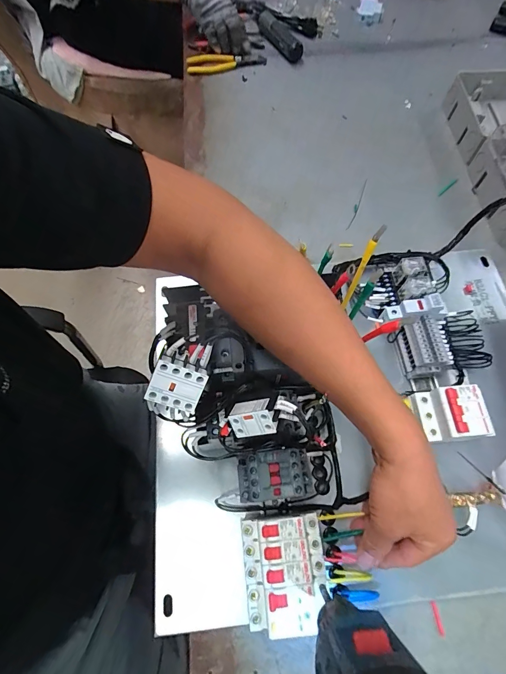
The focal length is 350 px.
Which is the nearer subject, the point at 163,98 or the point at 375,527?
the point at 375,527

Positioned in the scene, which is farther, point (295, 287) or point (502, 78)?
point (502, 78)

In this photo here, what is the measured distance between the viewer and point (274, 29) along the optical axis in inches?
28.80

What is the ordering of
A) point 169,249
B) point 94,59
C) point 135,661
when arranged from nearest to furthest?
1. point 169,249
2. point 135,661
3. point 94,59

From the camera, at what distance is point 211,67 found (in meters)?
0.724

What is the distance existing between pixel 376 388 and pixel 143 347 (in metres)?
0.988

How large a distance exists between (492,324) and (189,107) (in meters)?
0.644

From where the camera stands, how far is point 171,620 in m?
0.358

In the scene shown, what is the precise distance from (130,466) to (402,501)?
35.4 cm

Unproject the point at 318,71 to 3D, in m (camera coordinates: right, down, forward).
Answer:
(0.133, -0.540, 0.708)

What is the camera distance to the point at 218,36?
0.702 metres

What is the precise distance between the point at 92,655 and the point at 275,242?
51.1 cm

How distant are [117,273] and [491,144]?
112.9 cm

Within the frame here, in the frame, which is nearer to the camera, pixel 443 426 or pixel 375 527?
pixel 375 527

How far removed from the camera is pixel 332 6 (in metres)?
0.799

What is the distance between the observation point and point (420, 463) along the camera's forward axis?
0.905ft

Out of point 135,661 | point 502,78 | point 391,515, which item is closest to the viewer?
point 391,515

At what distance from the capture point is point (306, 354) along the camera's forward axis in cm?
28.1

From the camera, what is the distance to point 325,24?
2.533 ft

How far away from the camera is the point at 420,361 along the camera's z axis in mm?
420

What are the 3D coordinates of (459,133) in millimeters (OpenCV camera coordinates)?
(374, -370, 633)

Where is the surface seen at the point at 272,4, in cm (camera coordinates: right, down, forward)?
(4.4, -76.8, 80.6)

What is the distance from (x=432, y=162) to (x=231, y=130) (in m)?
0.392
